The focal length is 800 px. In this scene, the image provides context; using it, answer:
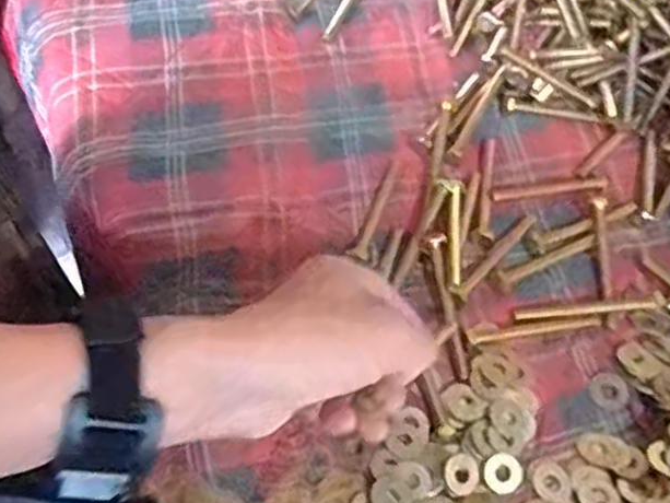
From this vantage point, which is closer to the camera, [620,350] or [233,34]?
[620,350]

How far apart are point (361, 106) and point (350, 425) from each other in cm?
24.0

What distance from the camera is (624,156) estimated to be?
0.549 meters

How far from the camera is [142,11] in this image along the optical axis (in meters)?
0.545

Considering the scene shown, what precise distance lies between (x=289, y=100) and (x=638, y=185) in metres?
0.232

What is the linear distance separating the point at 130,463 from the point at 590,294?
29.5cm

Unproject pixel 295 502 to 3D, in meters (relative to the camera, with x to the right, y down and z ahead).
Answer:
(-0.020, 0.122, 0.395)

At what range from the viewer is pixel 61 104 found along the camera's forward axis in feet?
1.635

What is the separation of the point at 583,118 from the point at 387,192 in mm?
158

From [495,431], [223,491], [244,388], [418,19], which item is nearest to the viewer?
[244,388]

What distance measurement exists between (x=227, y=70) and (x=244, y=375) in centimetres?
28.6

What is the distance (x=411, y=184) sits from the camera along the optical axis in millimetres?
509

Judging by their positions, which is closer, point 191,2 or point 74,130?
point 74,130

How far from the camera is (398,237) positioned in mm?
483

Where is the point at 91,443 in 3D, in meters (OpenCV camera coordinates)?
(-0.090, 0.071, 0.290)

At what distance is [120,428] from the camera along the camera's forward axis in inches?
11.44

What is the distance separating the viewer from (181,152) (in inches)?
19.38

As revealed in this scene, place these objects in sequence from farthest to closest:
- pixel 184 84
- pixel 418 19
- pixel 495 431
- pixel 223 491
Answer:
pixel 418 19, pixel 184 84, pixel 495 431, pixel 223 491

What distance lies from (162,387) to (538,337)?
0.810 feet

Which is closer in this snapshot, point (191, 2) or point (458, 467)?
point (458, 467)

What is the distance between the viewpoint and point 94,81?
0.504m

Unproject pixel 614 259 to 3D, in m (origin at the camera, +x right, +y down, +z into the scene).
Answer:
(0.167, 0.004, 0.507)

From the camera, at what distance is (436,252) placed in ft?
1.524
